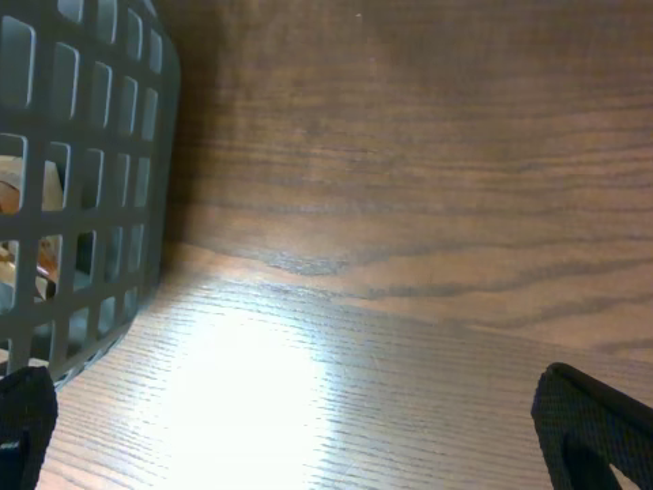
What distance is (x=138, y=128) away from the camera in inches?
8.78

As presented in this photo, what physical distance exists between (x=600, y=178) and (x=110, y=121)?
0.817 ft

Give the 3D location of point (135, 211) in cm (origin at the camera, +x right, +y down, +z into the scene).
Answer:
(-10.5, -1.8, 23.6)

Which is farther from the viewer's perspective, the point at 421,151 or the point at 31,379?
the point at 421,151

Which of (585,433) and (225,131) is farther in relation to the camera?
(225,131)

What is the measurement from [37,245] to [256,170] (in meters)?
0.138

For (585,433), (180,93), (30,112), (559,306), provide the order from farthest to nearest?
(180,93) > (559,306) > (30,112) > (585,433)

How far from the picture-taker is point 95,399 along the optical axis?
30.8cm

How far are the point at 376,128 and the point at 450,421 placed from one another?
0.582ft

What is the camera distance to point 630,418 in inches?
2.82

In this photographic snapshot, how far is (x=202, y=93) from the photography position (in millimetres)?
275

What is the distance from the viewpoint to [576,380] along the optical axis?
8.4cm

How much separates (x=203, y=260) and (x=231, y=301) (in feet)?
0.107

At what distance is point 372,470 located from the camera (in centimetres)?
27.6

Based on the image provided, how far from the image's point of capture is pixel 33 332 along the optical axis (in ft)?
0.598

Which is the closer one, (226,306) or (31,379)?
(31,379)

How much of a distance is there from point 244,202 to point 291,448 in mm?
161

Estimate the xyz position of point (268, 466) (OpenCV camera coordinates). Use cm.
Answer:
(-3.8, 14.6, 28.8)

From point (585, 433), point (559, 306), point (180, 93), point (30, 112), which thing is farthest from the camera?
point (180, 93)

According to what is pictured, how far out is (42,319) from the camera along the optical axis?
0.568 ft

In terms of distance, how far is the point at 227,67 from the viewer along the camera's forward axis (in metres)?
0.271

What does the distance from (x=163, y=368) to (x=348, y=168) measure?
0.183 m

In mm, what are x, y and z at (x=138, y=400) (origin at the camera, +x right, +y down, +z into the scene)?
(-133, 110, 302)
